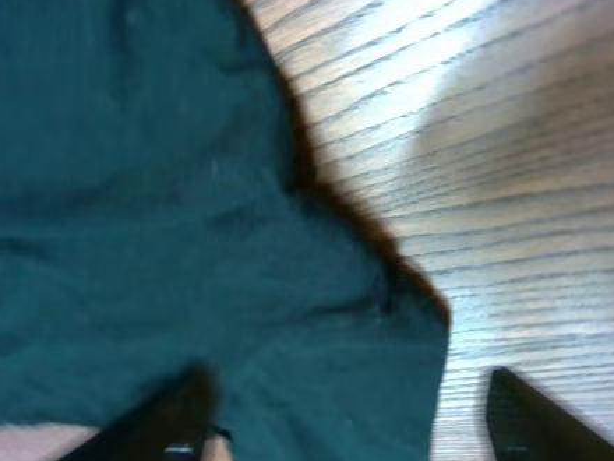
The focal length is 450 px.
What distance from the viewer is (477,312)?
0.638ft

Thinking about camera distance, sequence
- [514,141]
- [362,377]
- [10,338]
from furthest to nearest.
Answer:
[10,338]
[362,377]
[514,141]

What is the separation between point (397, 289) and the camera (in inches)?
8.05

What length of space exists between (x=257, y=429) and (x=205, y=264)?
11.4 cm

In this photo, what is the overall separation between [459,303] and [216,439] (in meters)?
0.202

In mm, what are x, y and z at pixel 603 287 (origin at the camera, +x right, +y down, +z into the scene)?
(117, 22, 168)

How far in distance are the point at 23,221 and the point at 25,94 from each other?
0.083 m

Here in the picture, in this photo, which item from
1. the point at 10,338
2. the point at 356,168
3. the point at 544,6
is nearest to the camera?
the point at 544,6

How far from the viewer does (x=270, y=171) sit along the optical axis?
0.661 ft

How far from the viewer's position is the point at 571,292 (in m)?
0.174

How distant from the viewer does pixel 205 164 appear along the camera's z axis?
215mm

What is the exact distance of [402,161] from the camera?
0.589 ft

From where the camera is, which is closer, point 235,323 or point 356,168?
point 356,168

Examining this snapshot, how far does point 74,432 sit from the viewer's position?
382 mm

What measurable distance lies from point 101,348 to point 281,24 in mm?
245

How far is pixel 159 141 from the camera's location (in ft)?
0.728

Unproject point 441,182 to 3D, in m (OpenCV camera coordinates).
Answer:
(0.054, -0.019, 0.176)

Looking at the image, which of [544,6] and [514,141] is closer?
[544,6]

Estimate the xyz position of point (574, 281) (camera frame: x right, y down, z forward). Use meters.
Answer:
(0.107, 0.020, 0.172)

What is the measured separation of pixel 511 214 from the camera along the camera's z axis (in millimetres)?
171

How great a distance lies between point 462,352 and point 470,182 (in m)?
0.084

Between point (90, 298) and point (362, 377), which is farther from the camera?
point (90, 298)

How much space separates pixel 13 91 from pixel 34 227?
3.21 inches
